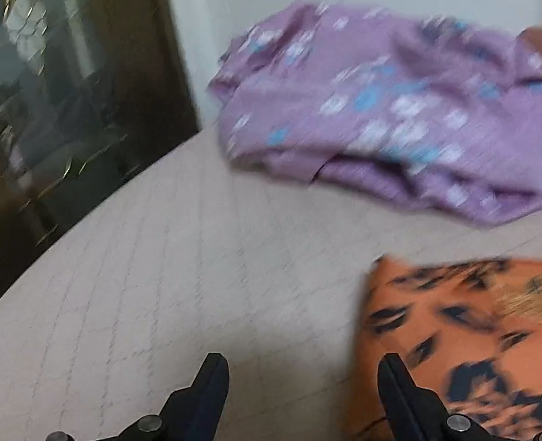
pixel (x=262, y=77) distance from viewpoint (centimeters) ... 44
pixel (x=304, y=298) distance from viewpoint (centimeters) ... 21
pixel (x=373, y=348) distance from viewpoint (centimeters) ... 14
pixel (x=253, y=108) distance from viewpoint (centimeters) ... 36
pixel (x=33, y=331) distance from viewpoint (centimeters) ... 23
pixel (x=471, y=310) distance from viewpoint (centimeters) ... 15
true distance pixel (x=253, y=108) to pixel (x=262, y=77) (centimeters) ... 11
